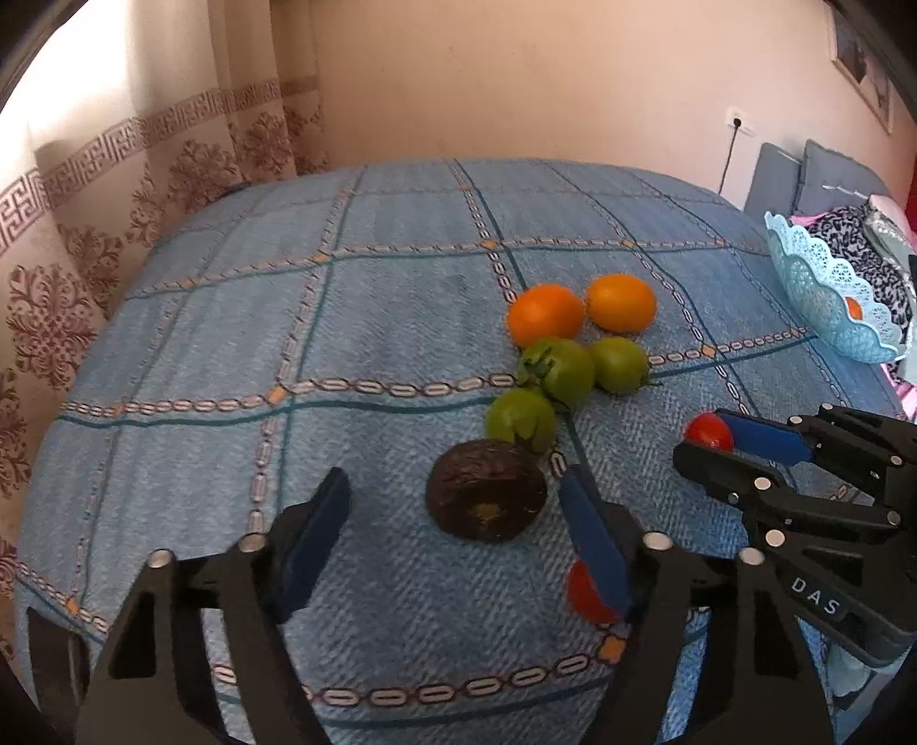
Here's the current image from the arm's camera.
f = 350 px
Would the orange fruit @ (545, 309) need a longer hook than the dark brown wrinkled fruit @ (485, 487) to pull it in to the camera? yes
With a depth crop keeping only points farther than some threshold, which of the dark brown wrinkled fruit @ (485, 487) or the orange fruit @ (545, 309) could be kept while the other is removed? the orange fruit
